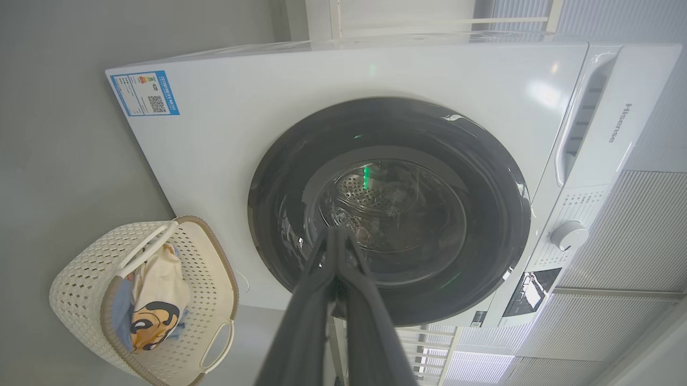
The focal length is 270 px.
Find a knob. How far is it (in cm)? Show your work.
Location: (569, 236)
Edge pixels: (558, 247), (581, 224)
Span in pixels = √((581 - 558)² + (247 - 224)²) = 33 px
True span ≈ 5.0 cm
Depth = focal length · true span / span in pixels = 270 · 5.0 / 33 = 40.9 cm
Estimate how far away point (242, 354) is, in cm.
86.0
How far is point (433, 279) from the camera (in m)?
0.505
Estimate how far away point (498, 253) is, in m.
0.424
